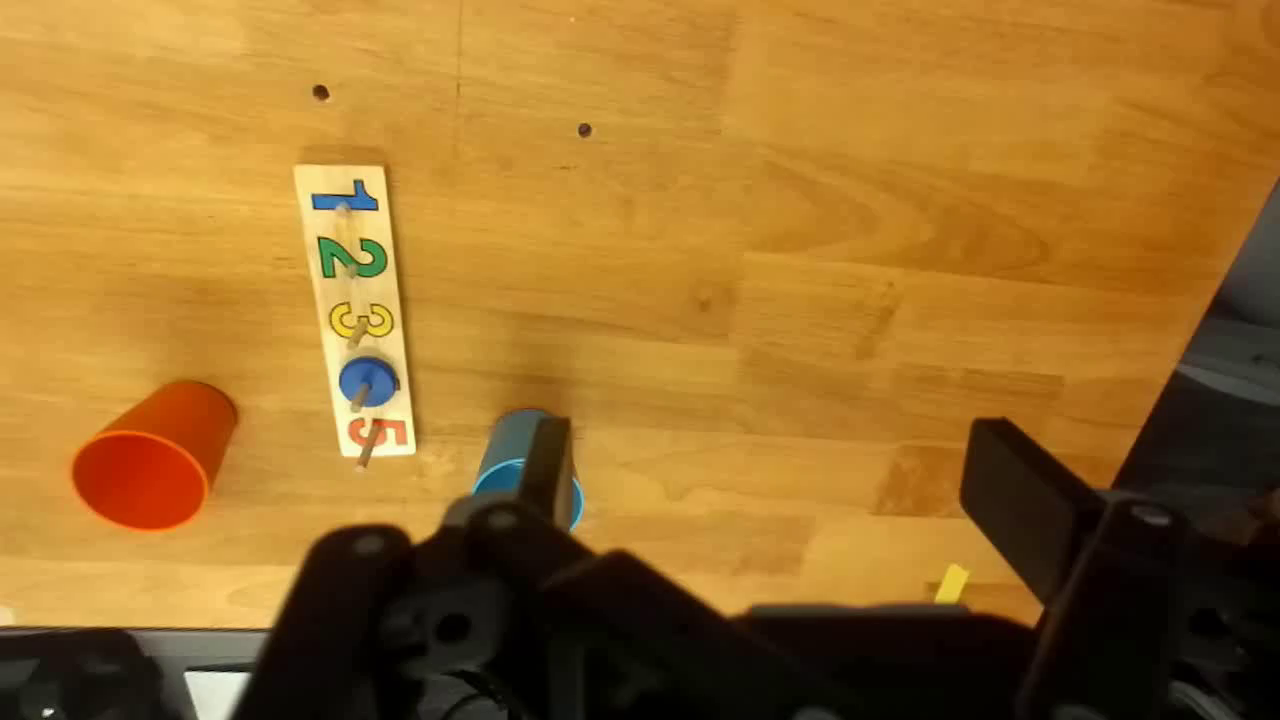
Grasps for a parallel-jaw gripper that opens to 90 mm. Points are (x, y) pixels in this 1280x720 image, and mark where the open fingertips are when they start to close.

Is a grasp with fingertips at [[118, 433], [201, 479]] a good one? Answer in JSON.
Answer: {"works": false, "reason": "too_narrow"}

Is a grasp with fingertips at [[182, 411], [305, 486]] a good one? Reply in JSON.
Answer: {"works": false, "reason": "finger_hits_object"}

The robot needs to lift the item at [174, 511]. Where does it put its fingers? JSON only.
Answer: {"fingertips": [[90, 418], [226, 492]]}

